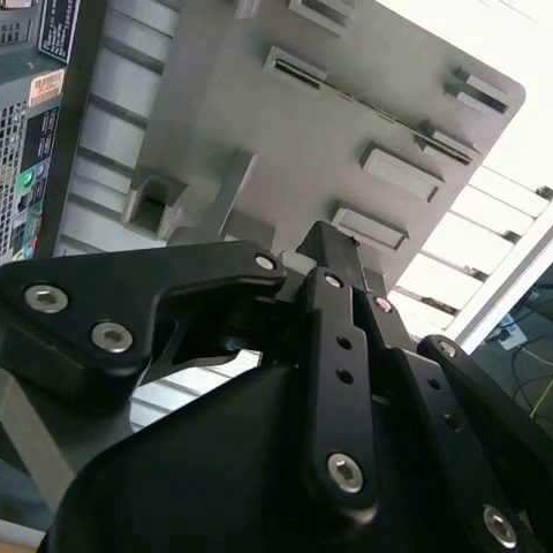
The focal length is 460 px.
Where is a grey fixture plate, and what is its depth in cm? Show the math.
Pixel: (222, 104)
Edges: (162, 78), (474, 170)
Size in the image = √((474 - 162)² + (170 - 78)²) = 325 px
Actual size ≈ 21.7 cm
Depth = focal length × actual size / size in the image = 460 × 21.7 / 325 = 30.7 cm
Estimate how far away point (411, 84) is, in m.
0.287
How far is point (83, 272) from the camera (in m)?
0.084
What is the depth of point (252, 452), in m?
0.071
